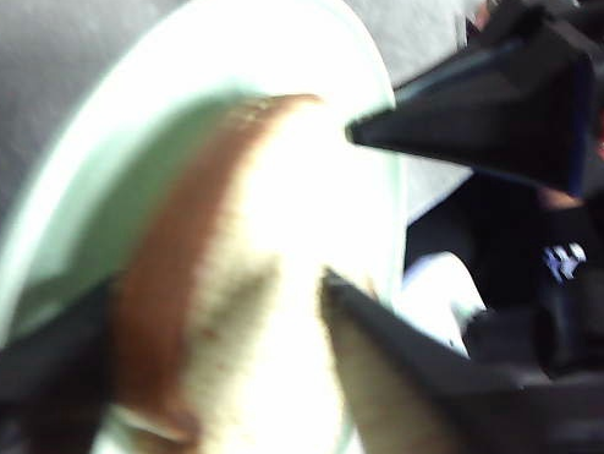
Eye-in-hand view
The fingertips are 0.17 m off the table.
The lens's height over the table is 0.27 m.
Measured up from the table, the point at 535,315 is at 0.07 m.
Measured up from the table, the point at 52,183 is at 0.18 m.
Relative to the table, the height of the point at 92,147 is 0.17 m.
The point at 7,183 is 0.00 m above the table.
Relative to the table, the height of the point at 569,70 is 0.22 m.
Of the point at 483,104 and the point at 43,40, the point at 43,40 is lower.
